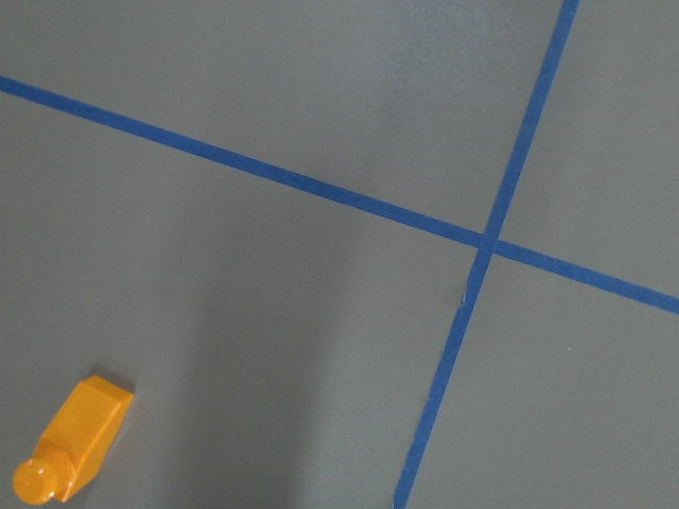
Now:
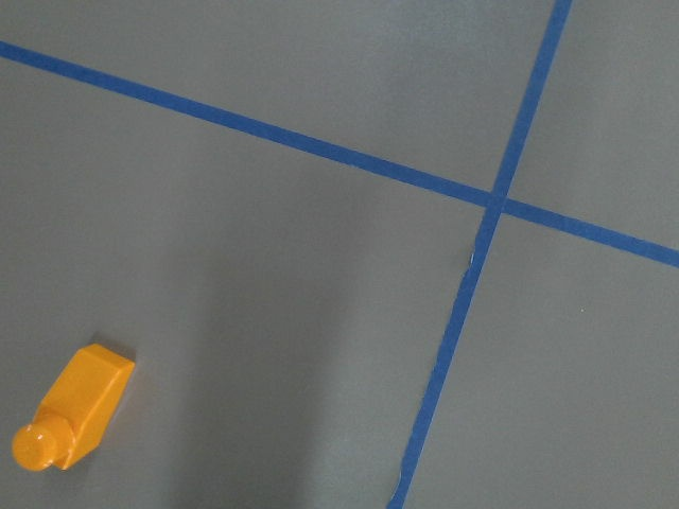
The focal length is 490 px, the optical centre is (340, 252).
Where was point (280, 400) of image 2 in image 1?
[276, 432]
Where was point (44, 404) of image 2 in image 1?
[44, 438]
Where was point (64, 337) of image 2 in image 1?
[64, 369]
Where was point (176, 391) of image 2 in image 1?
[174, 423]
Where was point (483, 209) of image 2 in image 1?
[475, 250]
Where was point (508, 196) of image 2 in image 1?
[500, 238]
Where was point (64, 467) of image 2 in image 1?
[63, 499]
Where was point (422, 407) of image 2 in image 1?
[414, 441]
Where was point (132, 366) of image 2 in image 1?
[131, 398]
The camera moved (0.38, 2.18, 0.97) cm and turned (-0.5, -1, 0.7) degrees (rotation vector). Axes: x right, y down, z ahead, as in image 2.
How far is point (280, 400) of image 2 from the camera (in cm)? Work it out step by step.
In image 1: (276, 432)
Lens distortion: small
Corrected for the turn = (276, 432) rotated by (0.5, 1, -0.7) degrees = (287, 428)
Disparity in y = 428 - 400 = 28 px
Pixels from centre = 428 - 252 = 176 px
Depth = (focal length * move down - pixels from centre * move ahead) / disparity = (490 * 2.18 - 176 * 0.97) / 28 = (1068.2 - 170.72) / 28 = 897.48 / 28 = 32.1 cm
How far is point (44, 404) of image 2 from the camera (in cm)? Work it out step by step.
In image 1: (44, 438)
Lens distortion: small
Corrected for the turn = (44, 438) rotated by (0.5, 1, -0.7) degrees = (59, 435)
Disparity in y = 435 - 404 = 31 px
Pixels from centre = 435 - 252 = 183 px
Depth = (focal length * move down - pixels from centre * move ahead) / disparity = (490 * 2.18 - 183 * 0.97) / 31 = (1068.2 - 177.51) / 31 = 890.69 / 31 = 28.7 cm
